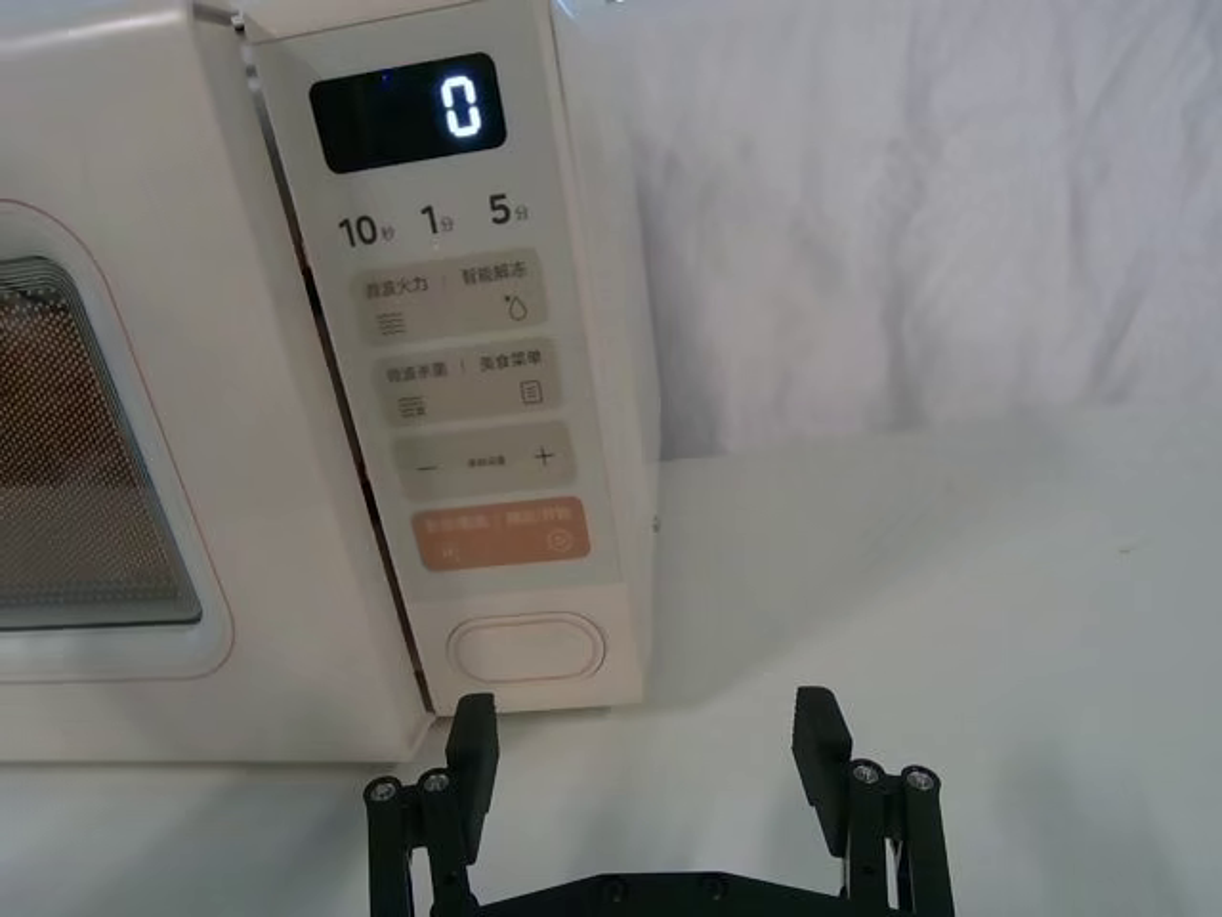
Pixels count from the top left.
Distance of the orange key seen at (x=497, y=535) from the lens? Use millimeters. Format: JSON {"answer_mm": 250}
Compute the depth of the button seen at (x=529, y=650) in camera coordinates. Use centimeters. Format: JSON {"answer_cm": 26.7}
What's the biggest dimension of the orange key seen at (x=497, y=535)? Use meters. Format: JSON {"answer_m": 0.058}
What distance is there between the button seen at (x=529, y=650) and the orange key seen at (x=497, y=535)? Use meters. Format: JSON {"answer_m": 0.046}
